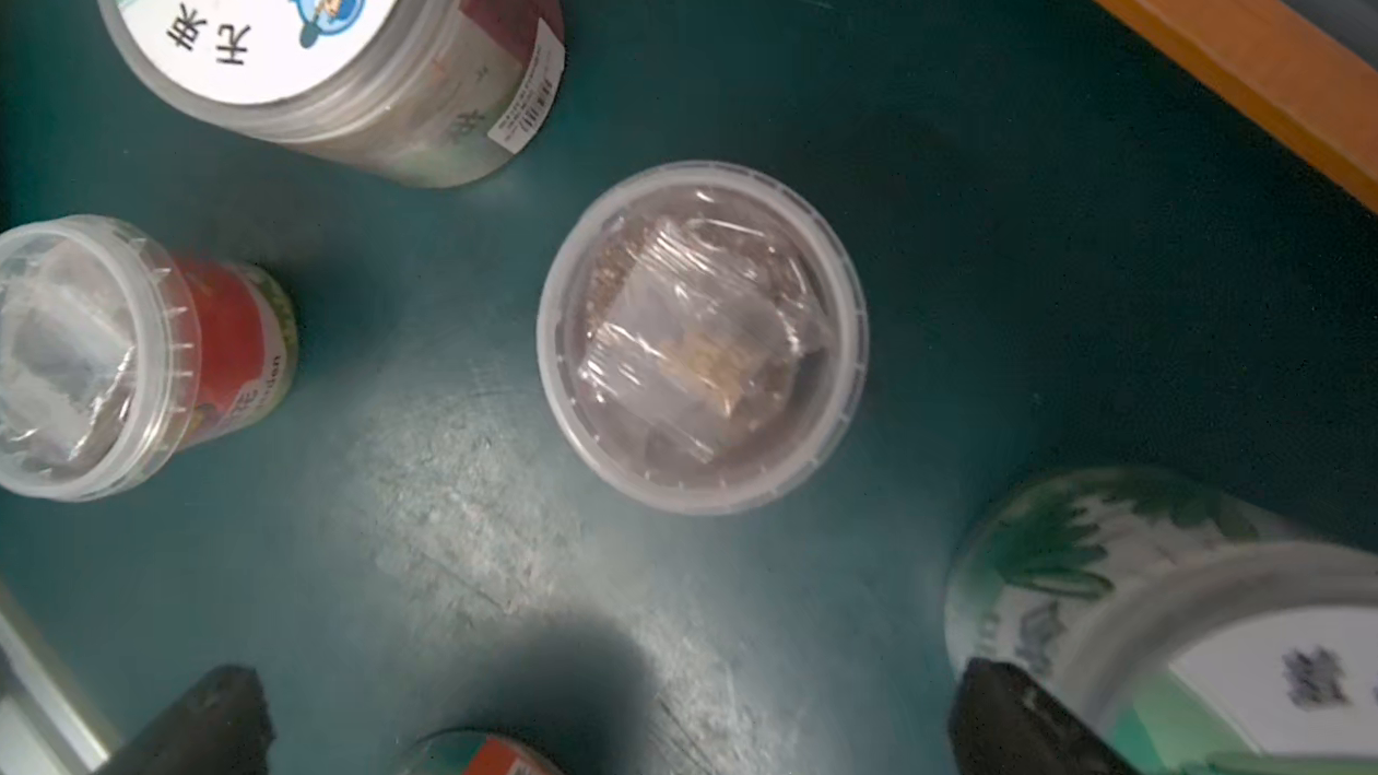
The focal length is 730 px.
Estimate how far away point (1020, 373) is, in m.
0.201
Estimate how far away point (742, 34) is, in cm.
22.1
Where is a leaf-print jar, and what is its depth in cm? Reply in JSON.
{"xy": [1226, 683], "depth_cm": 11.3}
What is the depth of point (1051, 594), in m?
0.144
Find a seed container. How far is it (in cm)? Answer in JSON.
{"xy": [702, 333], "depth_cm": 15.9}
